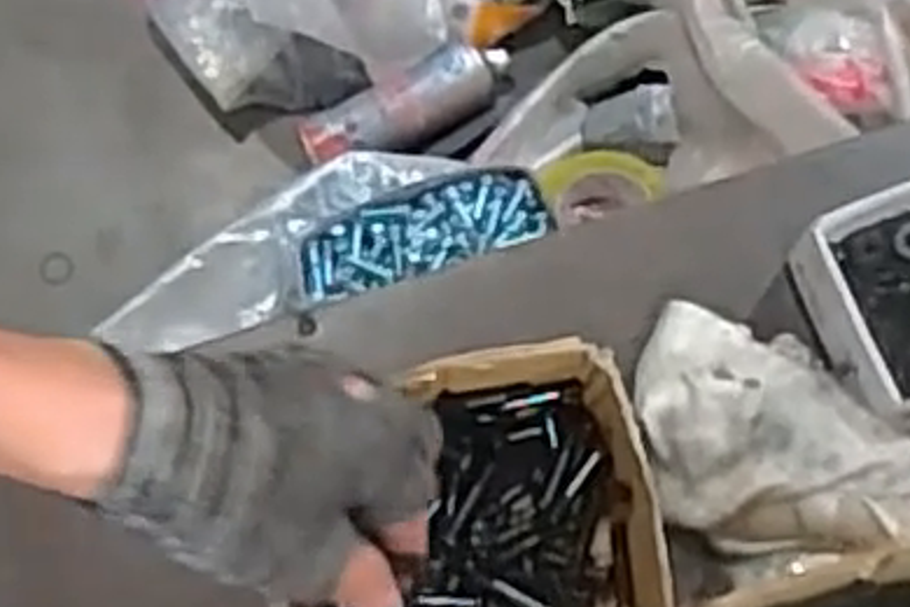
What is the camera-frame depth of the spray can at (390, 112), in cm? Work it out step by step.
Edge pixels: (305, 158), (510, 57)
Physical span across the view ≈ 21.3 cm
Span in the image = sqrt((510 - 305)^2 + (158 - 57)^2) = 229 px
Focal length ≈ 1460 px
Distance from the camera = focal length * physical span / span in the image = 1460 * 21.3 / 229 = 135.8 cm
